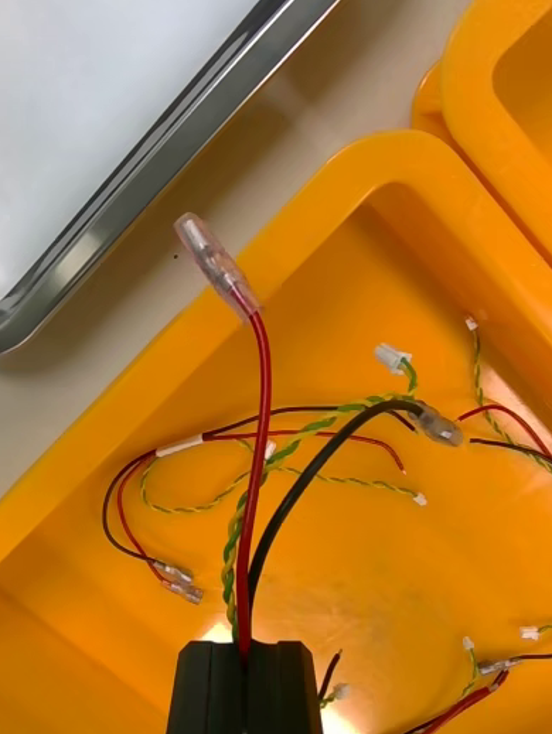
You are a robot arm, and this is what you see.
Depth to the point at (510,516), please. -> approx. 272 millimeters
depth of the point at (70,422) -> approx. 262 millimeters
distance from camera to the point at (344,43)? -> approx. 220 millimeters
Camera distance of the point at (406,371)? -> approx. 243 millimeters
Looking at this photo, is the point at (218,607) or the point at (57,221) farther from where the picture was taken? -> the point at (218,607)
Tell me the distance from the camera to the point at (498,651). -> approx. 294 millimeters
